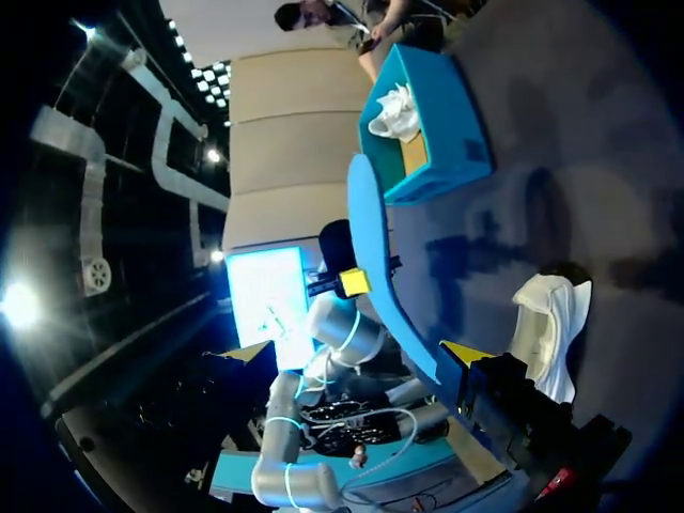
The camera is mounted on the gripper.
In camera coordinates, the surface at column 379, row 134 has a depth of 569 millimetres.
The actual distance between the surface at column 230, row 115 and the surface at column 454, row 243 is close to 2539 millimetres.
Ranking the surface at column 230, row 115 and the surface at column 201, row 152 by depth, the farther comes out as the surface at column 201, row 152.
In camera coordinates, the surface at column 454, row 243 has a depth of 500 millimetres.
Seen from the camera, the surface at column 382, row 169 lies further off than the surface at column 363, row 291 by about 438 millimetres.
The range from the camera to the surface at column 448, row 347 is 107 millimetres.
